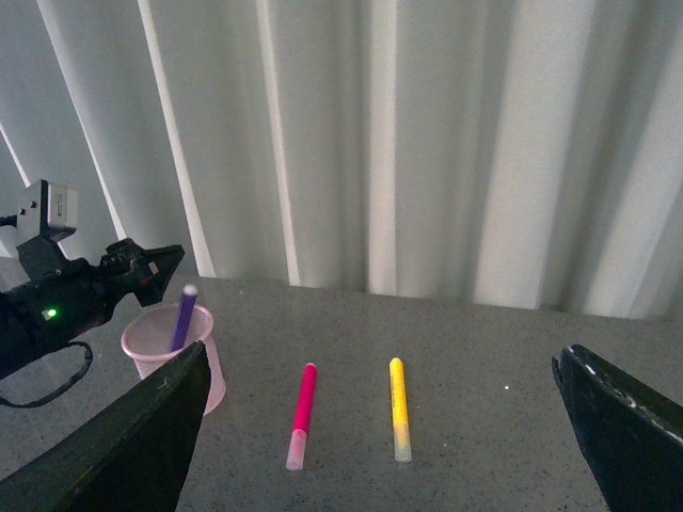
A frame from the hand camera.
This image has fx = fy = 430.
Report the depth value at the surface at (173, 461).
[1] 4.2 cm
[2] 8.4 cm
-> 2
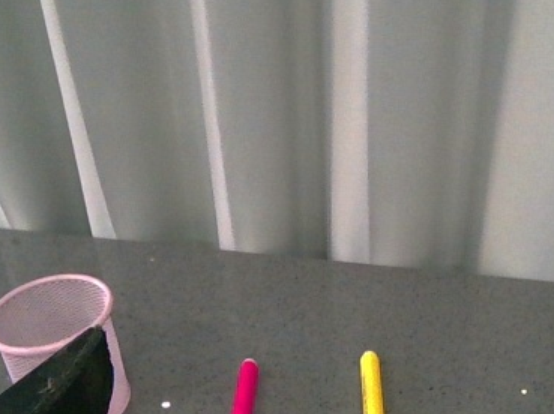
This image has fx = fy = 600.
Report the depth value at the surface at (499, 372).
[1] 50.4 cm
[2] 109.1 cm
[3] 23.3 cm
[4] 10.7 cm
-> 1
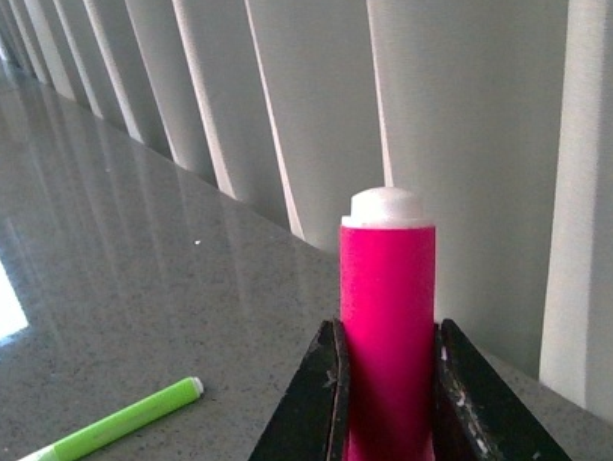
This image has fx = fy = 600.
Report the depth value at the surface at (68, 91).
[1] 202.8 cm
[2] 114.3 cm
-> 2
